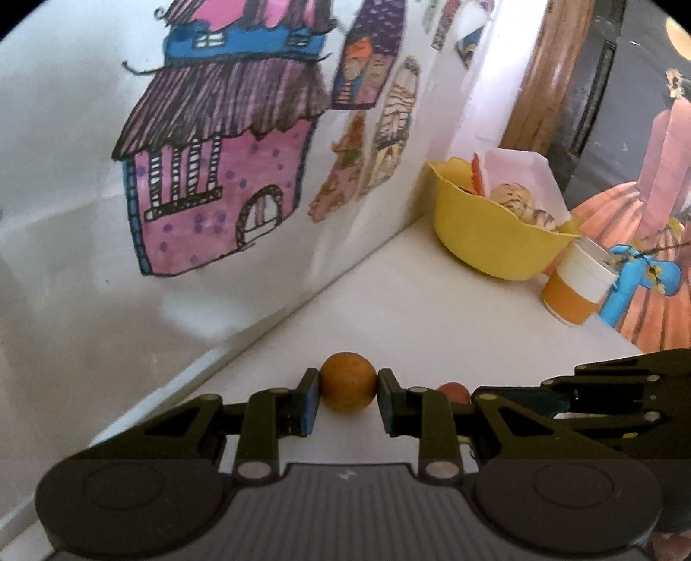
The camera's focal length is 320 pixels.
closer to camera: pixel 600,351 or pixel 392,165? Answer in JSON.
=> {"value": "pixel 392,165"}
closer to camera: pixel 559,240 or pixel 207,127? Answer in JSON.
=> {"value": "pixel 207,127"}
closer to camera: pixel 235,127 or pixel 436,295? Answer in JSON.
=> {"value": "pixel 235,127"}
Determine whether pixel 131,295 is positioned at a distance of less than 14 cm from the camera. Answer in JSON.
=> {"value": true}
